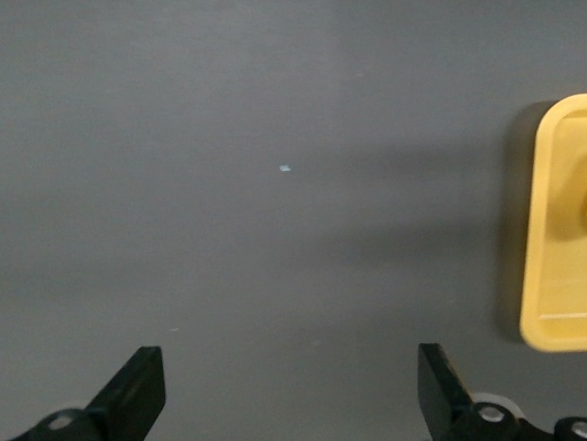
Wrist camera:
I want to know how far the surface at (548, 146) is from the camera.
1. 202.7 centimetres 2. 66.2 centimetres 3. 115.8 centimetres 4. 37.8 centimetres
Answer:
4
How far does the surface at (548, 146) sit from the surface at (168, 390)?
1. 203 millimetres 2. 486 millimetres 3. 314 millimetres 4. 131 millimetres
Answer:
2
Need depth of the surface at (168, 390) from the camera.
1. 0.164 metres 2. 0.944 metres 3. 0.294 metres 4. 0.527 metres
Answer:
4
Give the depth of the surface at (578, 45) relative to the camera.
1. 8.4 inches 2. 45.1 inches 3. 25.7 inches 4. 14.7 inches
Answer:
4
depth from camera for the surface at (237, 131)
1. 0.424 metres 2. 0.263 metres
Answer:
1
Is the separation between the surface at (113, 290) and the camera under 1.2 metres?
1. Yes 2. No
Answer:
1
